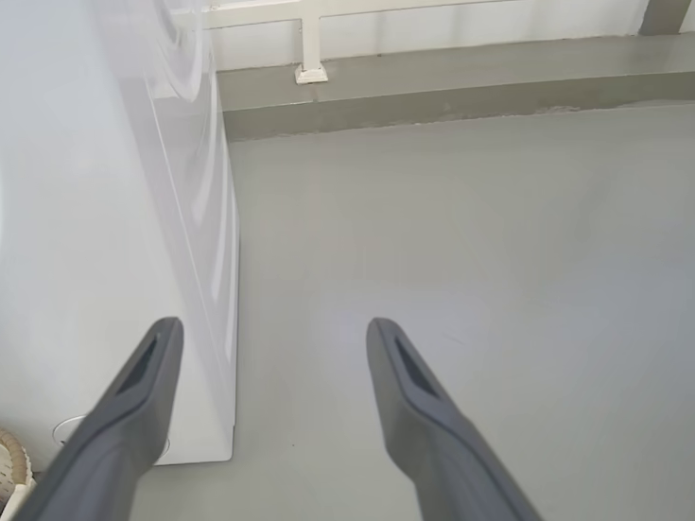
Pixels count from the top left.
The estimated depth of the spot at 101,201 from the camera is 9 inches.
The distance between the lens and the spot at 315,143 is 39 inches.
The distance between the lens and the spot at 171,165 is 11 inches.
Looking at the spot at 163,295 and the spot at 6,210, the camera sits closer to the spot at 6,210.
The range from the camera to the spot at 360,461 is 19 inches.
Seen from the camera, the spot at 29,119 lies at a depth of 8 inches.
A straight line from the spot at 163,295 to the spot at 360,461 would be 12 inches long.
